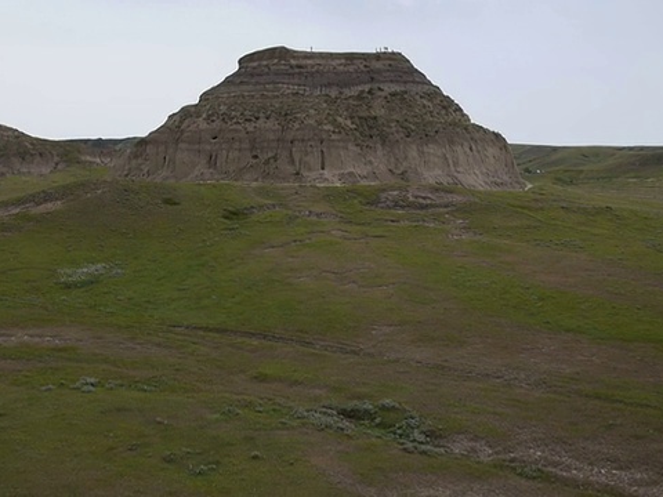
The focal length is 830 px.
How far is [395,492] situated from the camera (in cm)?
2508

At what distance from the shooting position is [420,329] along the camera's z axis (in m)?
44.2

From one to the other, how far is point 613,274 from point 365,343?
22.9m

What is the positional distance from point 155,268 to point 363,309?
18.1 metres

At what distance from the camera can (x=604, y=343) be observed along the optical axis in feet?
137

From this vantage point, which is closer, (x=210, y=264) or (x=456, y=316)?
(x=456, y=316)

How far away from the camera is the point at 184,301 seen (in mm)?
50720

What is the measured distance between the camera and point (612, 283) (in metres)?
53.7

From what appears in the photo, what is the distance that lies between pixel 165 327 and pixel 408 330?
1325cm

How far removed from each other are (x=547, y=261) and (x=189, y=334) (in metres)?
28.5

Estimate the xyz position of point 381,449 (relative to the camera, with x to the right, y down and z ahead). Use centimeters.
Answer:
(173, 691, 2849)

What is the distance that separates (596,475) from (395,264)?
3212 centimetres

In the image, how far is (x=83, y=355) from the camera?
39.1 meters

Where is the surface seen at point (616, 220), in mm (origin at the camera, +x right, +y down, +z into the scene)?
(27309, -2709, 79467)

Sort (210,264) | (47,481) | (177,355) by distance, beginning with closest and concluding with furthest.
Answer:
(47,481) < (177,355) < (210,264)

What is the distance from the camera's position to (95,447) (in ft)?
89.9

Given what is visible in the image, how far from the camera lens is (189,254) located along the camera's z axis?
61.7 metres

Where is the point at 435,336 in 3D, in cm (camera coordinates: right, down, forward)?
(541, 455, 4302)

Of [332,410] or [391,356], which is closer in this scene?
[332,410]

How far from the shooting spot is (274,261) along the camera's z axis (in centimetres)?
5858

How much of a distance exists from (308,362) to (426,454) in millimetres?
11737

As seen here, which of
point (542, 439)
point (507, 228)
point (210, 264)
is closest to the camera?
point (542, 439)

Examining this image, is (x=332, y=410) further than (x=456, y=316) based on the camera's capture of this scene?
No
